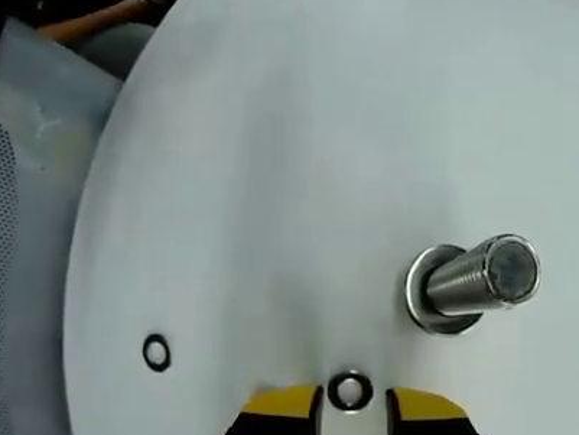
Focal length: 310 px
Input: Which one is less deep in the scene, the spot at pixel [572, 214] or the spot at pixel [195, 107]?
(A) the spot at pixel [572, 214]
(B) the spot at pixel [195, 107]
Output: A
Input: Checking: how far is the spot at pixel [413, 218] from my camera right now?
(A) 10 inches
(B) 5 inches
Output: B
Input: Who is nearer to the camera, the spot at pixel [290, 198] or the spot at pixel [286, 97]?
(A) the spot at pixel [286, 97]
(B) the spot at pixel [290, 198]
Output: B
